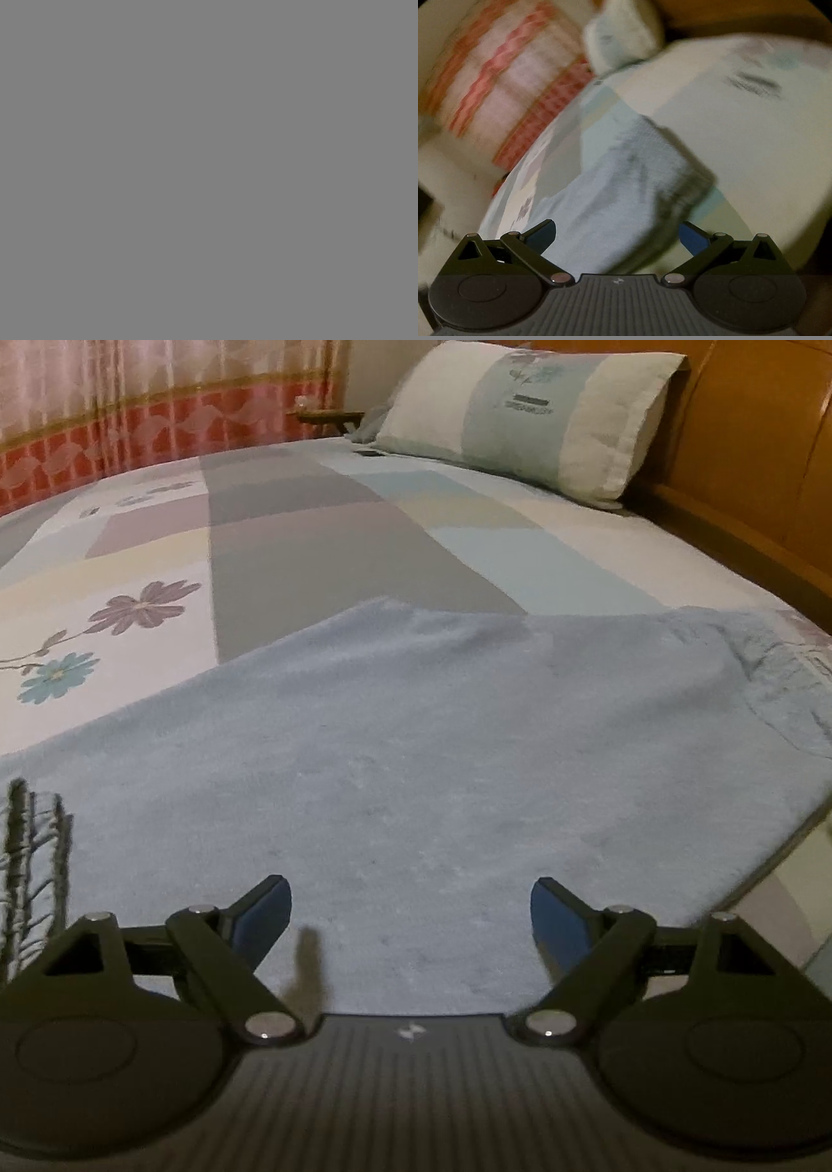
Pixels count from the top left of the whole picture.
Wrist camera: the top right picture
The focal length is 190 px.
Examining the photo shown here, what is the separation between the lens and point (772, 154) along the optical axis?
5.45 inches

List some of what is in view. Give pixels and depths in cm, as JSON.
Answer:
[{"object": "garment", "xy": [625, 175], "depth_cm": 24.7}]

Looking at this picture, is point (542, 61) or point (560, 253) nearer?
point (560, 253)

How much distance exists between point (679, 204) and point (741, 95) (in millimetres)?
174

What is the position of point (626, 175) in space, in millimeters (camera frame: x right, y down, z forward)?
(10, -3, 245)

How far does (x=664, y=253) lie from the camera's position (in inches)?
6.72

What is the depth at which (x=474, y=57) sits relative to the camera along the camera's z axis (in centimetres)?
164.6

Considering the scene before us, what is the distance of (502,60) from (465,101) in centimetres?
79.6

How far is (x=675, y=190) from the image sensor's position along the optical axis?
0.589 ft

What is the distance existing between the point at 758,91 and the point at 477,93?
9.667 ft

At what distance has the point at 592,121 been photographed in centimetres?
59.8

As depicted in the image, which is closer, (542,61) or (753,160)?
(753,160)

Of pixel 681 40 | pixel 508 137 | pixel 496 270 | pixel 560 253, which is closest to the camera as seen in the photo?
pixel 496 270

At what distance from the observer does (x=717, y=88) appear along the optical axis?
25.1cm

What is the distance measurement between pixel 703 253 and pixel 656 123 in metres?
0.278

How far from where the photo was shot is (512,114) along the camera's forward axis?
2.237 meters

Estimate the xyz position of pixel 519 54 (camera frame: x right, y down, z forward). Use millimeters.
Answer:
(-1260, -1574, 1847)

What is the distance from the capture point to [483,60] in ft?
5.663
